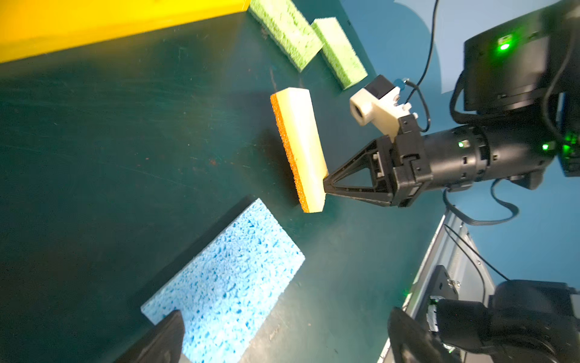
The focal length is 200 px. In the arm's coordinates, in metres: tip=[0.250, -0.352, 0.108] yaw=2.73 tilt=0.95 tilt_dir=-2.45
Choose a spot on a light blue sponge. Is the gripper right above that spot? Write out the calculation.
Light blue sponge: at (226, 283)
Going straight down, the gripper lands at: (226, 302)
Offset right in the picture ~ -0.002 m
Offset up in the picture ~ 0.014 m
Picture right, in the arm's axes = (cos(yaw), sin(yaw)) = (cos(2.73), sin(2.73)) = (-0.916, 0.400)
Picture up, in the arm's axes = (-sin(yaw), cos(yaw)) = (-0.400, -0.916)
Move = offset right * picture right + offset up * picture up = -0.002 * (-0.916, 0.400) + 0.014 * (-0.400, -0.916) = (-0.004, -0.014) m
New position = tip + move = (0.250, -0.352) + (-0.004, -0.014) = (0.246, -0.366) m
Distance to move = sqrt((-0.004)**2 + (-0.014)**2) = 0.015 m
Lined up (within 0.02 m)? 0.015 < 0.02, so yes
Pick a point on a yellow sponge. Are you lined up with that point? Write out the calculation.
Yellow sponge: at (301, 141)
Going straight down, the gripper lands at: (226, 302)
Offset right in the picture ~ 0.054 m
Offset up in the picture ~ 0.136 m
Picture right, in the arm's axes = (cos(yaw), sin(yaw)) = (cos(2.73), sin(2.73)) = (-0.916, 0.400)
Picture up, in the arm's axes = (-sin(yaw), cos(yaw)) = (-0.400, -0.916)
Move = offset right * picture right + offset up * picture up = 0.054 * (-0.916, 0.400) + 0.136 * (-0.400, -0.916) = (-0.104, -0.103) m
New position = tip + move = (0.250, -0.352) + (-0.104, -0.103) = (0.146, -0.455) m
Distance to move = sqrt((-0.104)**2 + (-0.103)**2) = 0.146 m
Lined up (within 0.02 m)? 0.146 >= 0.02, so no
